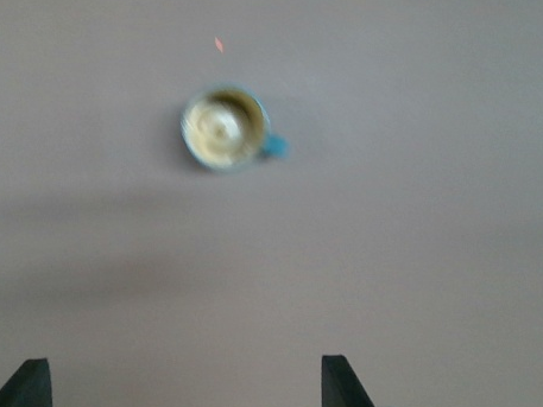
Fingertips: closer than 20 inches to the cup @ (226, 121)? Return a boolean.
True
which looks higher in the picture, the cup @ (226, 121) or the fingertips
The cup @ (226, 121)
